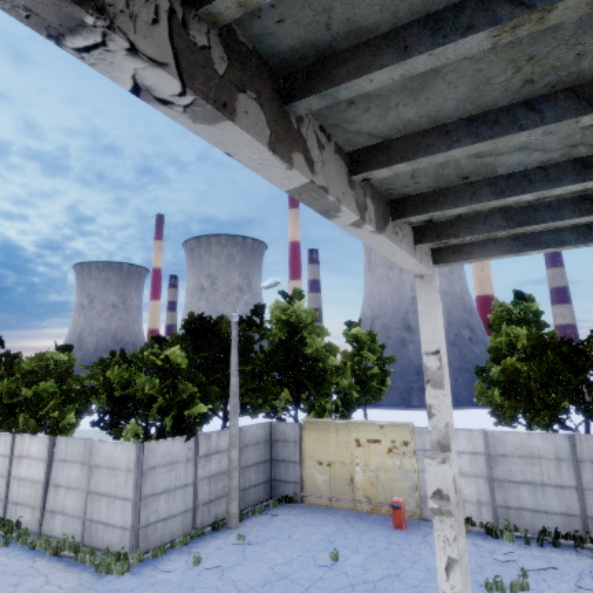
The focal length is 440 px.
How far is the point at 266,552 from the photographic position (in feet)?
53.5

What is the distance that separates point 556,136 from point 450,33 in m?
2.09

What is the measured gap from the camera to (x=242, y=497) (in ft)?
69.7

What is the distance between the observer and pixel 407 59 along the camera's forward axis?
2.86 meters

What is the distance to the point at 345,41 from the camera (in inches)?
121

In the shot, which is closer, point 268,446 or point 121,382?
point 121,382

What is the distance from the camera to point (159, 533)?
16986 mm

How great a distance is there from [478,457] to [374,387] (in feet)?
55.7

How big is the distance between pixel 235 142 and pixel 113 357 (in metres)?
23.5

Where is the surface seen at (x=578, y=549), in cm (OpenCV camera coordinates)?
(958, 852, 1563)

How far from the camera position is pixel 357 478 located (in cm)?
2104

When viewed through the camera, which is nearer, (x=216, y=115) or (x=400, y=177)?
(x=216, y=115)

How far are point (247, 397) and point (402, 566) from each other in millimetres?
10751

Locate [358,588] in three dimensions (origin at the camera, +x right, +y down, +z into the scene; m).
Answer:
(1.82, 8.45, 13.51)

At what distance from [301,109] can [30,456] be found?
71.6 feet

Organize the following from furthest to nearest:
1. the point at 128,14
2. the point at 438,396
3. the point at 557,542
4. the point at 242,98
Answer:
the point at 557,542 → the point at 438,396 → the point at 242,98 → the point at 128,14

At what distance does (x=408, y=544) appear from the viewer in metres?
16.8

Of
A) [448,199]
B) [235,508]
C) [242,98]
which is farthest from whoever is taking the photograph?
[235,508]

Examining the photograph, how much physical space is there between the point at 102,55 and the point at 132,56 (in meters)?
0.15

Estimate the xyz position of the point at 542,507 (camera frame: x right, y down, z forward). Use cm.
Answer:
(927, 784, 1720)

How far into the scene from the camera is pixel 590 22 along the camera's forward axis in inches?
113

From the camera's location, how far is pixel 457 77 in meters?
3.40

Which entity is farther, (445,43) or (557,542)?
(557,542)
